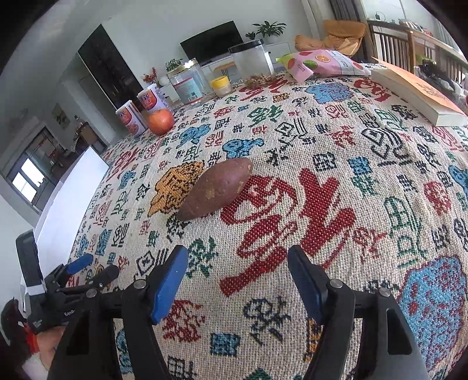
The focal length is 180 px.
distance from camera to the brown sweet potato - 0.161 meters
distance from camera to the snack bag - 0.261 meters
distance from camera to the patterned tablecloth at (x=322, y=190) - 0.151 meters
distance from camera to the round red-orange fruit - 0.363 meters
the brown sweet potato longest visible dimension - 0.073 meters
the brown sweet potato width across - 0.039 meters
